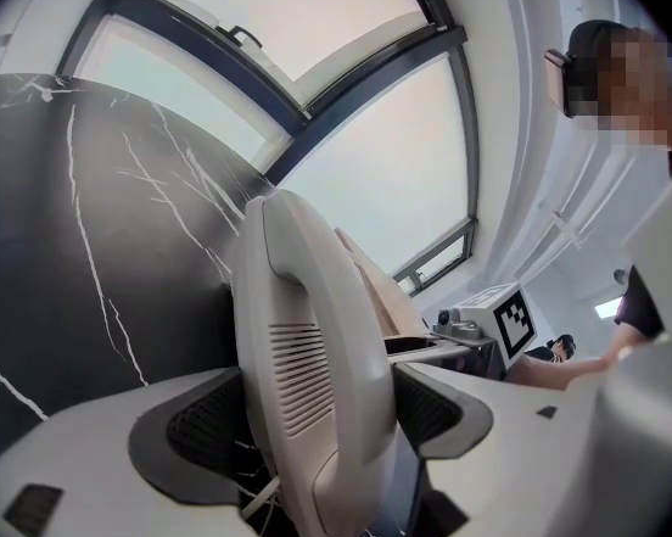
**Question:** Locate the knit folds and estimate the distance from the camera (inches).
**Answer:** No knit folds in view

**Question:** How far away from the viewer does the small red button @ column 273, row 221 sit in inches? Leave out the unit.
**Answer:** Can't see any small red button

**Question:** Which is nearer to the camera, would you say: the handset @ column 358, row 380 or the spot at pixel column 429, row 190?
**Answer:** handset @ column 358, row 380

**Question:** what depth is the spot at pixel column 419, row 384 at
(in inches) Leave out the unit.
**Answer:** 3.1

